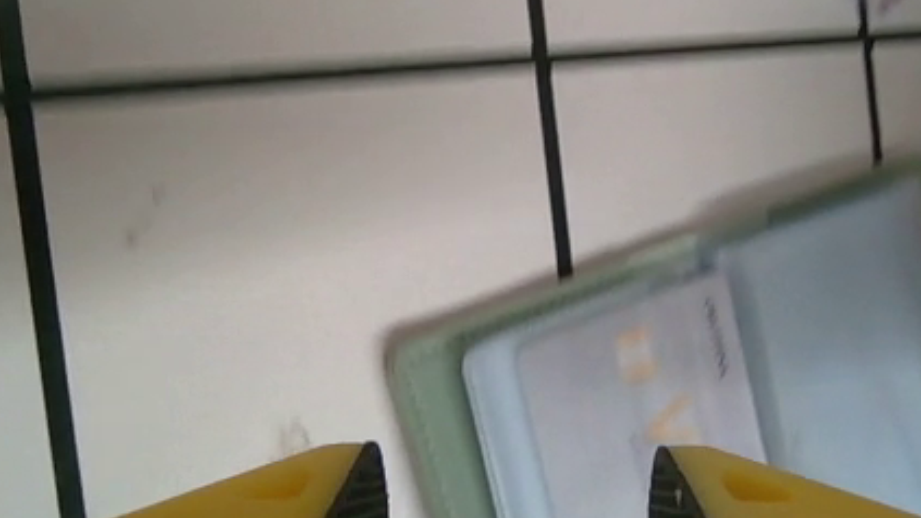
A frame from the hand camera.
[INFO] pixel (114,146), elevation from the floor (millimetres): 0
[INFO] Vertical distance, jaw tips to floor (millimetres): 78
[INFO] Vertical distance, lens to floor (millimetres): 163
